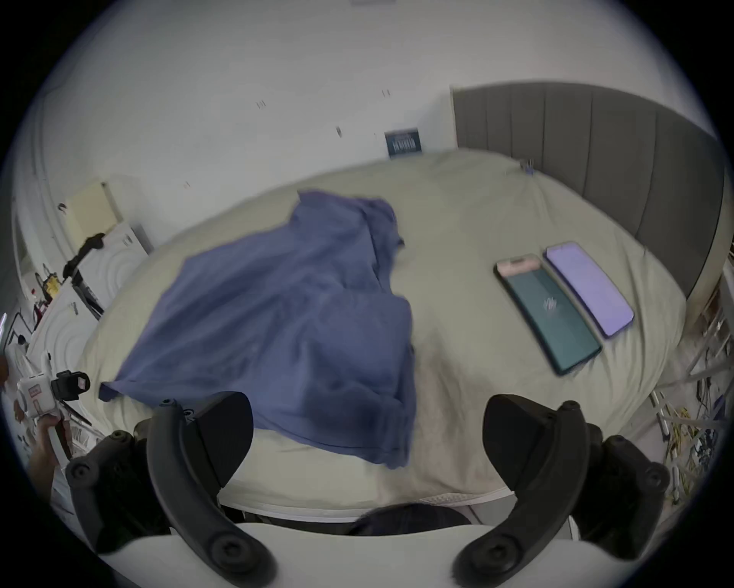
In terms of distance to the camera, between the spot at pixel (454, 188) and the spot at pixel (418, 223) the larger belongs to the spot at pixel (454, 188).
The spot at pixel (292, 141) has a depth from the camera of 87.7 centimetres.
From where the picture was taken, the spot at pixel (412, 379) is about 18.0 centimetres away.
